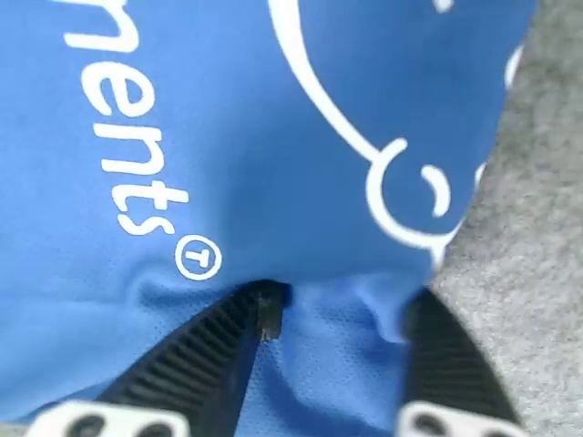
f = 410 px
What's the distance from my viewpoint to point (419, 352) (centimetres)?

9.4

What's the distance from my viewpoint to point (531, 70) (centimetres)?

9.1

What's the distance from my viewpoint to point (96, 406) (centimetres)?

7.3

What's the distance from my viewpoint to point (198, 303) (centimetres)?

11.7

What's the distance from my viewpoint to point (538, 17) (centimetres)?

8.6

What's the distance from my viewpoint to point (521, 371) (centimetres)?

13.8

